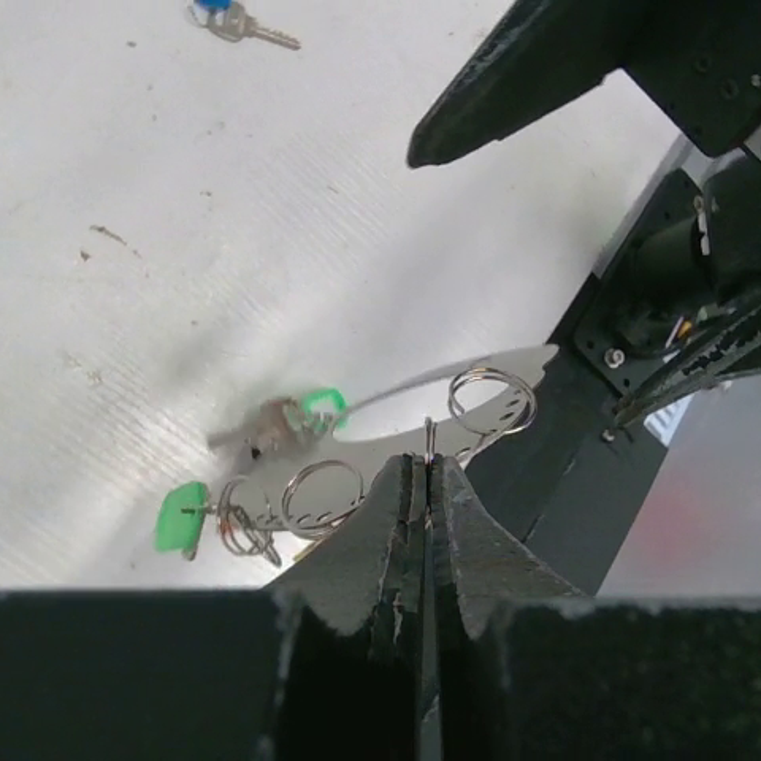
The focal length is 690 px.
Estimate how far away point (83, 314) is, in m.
0.331
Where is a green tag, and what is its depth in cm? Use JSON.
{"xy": [187, 500], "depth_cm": 33.7}
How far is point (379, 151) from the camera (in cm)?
42.8
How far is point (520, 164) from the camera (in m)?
0.483
